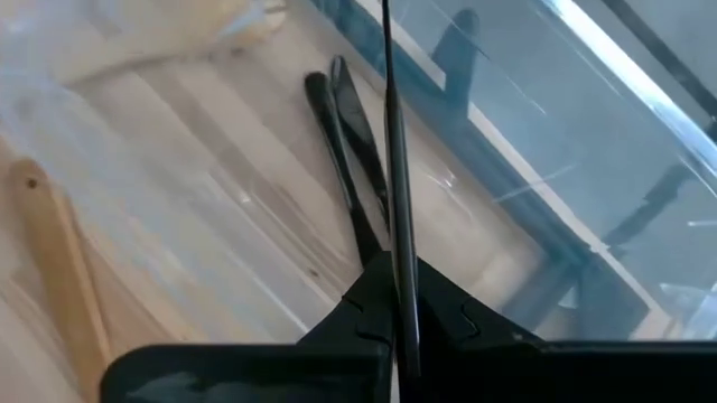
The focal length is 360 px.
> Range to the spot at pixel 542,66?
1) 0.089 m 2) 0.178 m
2
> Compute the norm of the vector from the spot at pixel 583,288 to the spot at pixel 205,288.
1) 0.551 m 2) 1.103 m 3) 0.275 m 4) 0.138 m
3
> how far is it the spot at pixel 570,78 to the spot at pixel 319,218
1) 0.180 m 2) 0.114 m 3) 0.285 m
1
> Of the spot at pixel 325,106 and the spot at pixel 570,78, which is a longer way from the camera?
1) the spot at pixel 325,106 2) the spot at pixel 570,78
1
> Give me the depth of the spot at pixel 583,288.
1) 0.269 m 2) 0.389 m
1
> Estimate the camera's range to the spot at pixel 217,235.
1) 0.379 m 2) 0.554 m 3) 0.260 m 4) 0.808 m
3
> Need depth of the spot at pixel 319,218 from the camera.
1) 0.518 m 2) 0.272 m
2
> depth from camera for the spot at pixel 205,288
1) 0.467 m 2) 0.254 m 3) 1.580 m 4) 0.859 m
2
